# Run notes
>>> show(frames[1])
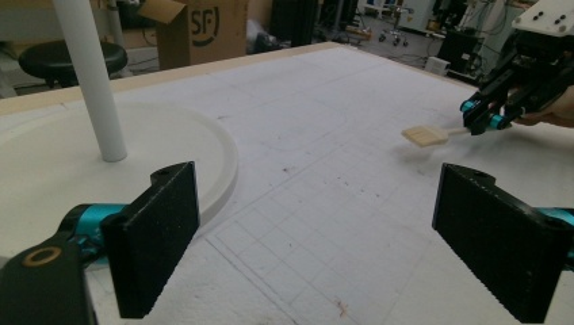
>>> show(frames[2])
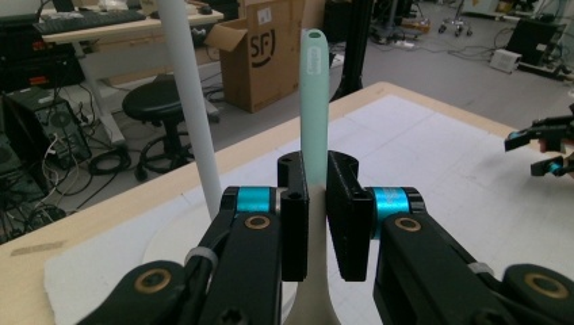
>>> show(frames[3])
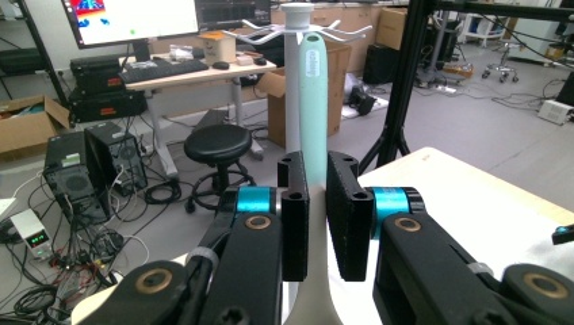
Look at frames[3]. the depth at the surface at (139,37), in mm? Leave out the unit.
1500
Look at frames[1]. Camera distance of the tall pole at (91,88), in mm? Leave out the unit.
207
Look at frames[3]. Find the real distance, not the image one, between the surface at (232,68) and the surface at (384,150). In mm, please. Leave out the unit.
1011
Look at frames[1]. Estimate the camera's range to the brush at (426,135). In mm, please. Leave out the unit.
319
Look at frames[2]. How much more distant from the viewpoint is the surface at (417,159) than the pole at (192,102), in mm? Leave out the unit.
322
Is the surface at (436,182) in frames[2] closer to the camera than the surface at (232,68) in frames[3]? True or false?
True.
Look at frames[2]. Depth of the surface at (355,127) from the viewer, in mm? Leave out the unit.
654
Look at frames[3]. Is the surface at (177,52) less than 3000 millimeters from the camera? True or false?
True.
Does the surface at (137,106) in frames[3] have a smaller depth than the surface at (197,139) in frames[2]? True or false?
False.
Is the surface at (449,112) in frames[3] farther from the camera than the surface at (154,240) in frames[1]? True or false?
True.
